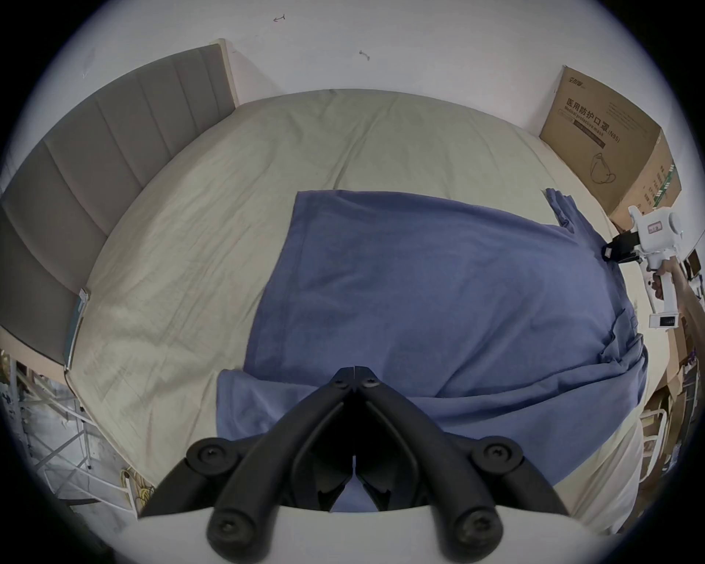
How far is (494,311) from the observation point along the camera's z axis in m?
0.170

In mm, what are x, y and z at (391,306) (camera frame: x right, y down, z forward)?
(33, 20, 173)

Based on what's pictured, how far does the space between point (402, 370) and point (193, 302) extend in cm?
20.8

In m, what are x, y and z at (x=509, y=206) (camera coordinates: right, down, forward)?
(0.241, -0.117, 0.248)

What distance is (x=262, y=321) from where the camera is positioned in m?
0.165

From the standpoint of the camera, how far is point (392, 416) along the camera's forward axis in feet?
0.213

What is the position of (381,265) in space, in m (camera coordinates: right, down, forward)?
(0.027, -0.016, 0.193)

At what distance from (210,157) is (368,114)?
0.386 m

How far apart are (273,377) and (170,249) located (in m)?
0.230

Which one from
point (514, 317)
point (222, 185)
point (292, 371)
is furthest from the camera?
point (222, 185)

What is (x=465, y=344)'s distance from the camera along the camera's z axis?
15.6 centimetres

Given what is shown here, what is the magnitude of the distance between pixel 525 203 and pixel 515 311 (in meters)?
0.227

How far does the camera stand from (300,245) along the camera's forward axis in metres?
0.203

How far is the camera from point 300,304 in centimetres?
17.3

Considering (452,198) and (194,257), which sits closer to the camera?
(194,257)

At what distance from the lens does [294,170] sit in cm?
27.4

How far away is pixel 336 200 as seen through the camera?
236 mm

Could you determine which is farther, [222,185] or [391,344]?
[222,185]

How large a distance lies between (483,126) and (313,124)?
52.5 cm

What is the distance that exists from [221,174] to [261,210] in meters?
0.165

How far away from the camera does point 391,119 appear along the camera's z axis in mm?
395

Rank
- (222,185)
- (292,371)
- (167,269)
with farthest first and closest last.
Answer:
(222,185), (167,269), (292,371)

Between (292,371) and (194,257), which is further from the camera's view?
(194,257)
